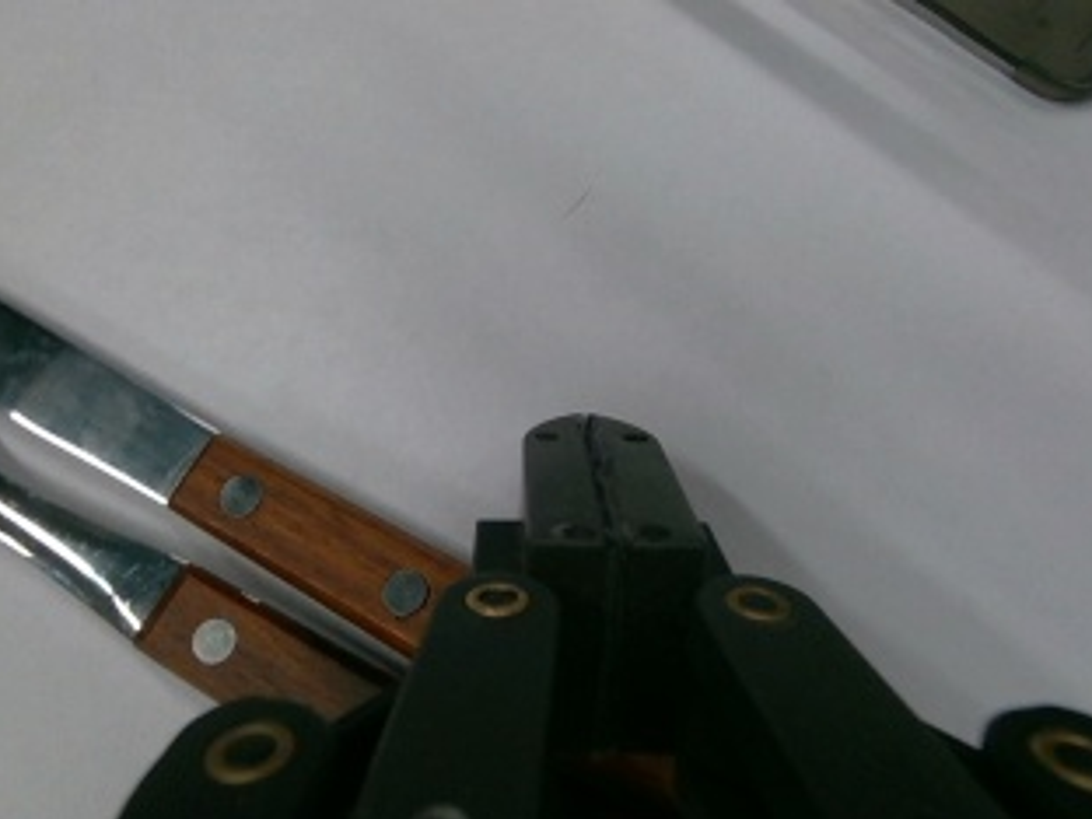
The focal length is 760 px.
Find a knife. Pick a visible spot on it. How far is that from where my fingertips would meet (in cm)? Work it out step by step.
Where the fingertips would meet: pixel (567, 464), depth ~ 11.2 cm
Knife: pixel (369, 572), depth ~ 8.7 cm
Ahead = object depth - fingertip depth = 8.7 - 11.2 = -2.5 cm
Right of the fingertips ~ -2.4 cm
Down from the fingertips ~ 1.1 cm
Distance = sqrt(ahead**2 + right**2 + down**2) = sqrt((-2.5)**2 + (-2.4)**2 + 1.1**2) = 3.6 cm
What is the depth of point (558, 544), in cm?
7.4
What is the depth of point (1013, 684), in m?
0.106
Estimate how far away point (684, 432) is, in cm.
11.9
